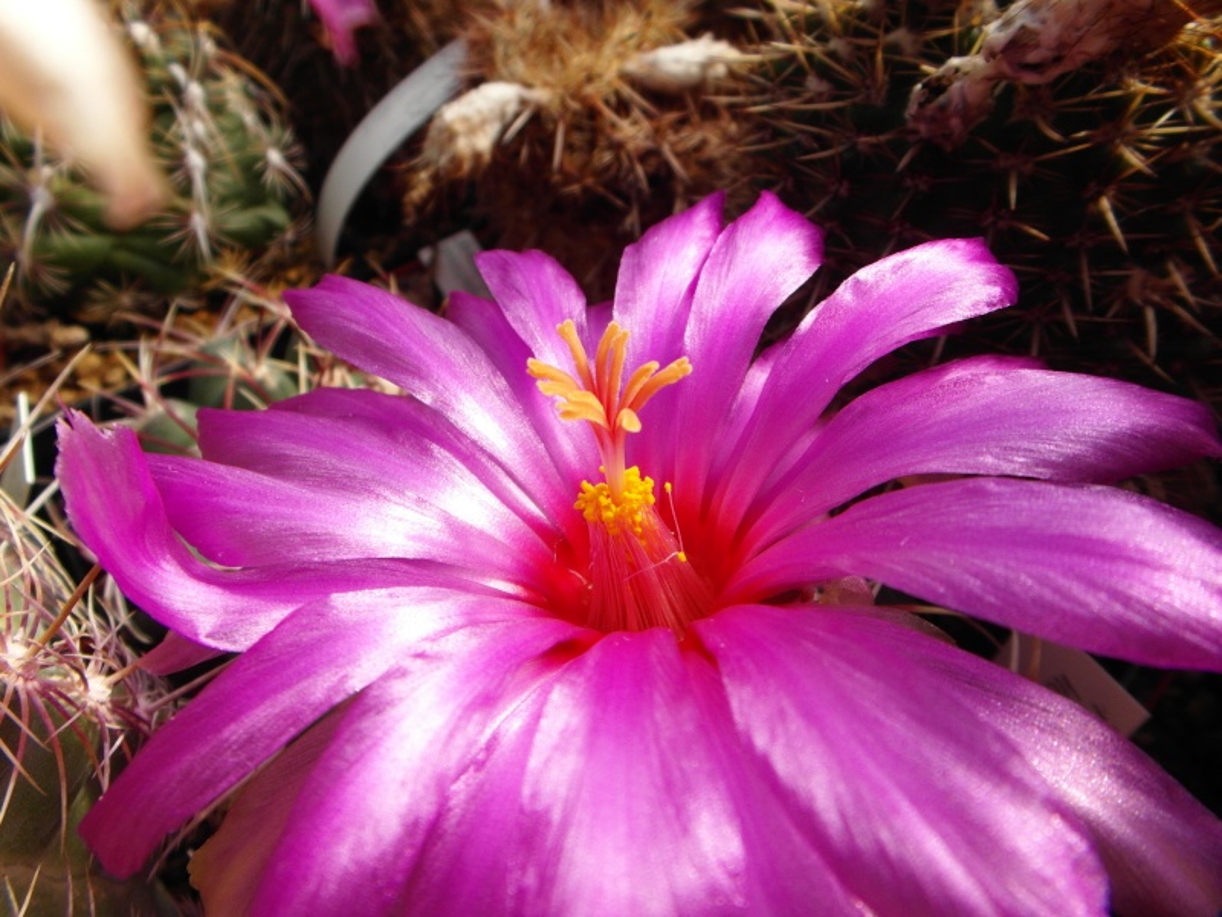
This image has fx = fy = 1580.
How far off is the flower stamens bundle at pixel (625, 494) from the pink petal at pixel (268, 706)? 1.1in
What's the z-distance of the point at (894, 431) from the camera? 3.7in
How far into the scene is the pink petal at pixel (268, 706), counting from the camera? 3.3in
The point at (1074, 252) vs the point at (821, 783): is the first one nearer the camera? no
